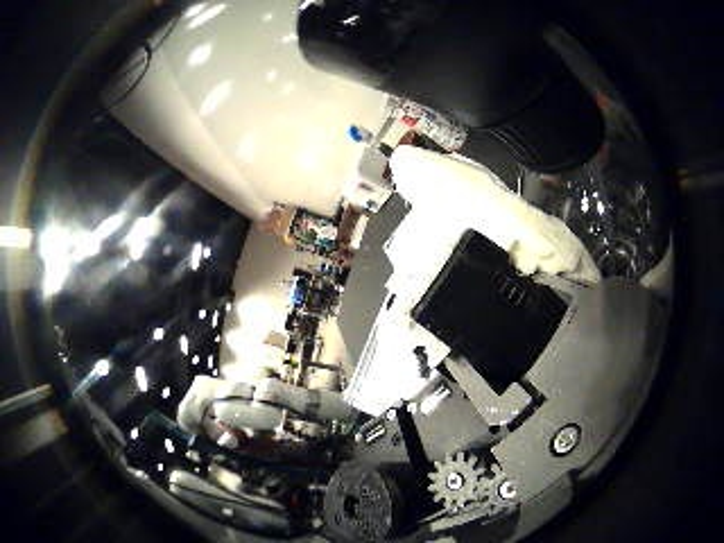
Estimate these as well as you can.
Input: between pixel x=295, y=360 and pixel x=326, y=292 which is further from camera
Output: Pixel x=326, y=292
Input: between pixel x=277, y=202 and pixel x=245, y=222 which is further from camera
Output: Pixel x=245, y=222
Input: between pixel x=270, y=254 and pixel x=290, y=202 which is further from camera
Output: Pixel x=270, y=254
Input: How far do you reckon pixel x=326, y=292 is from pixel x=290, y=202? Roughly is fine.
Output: 3.1 meters
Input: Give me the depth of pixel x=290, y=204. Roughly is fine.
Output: 2.4 meters
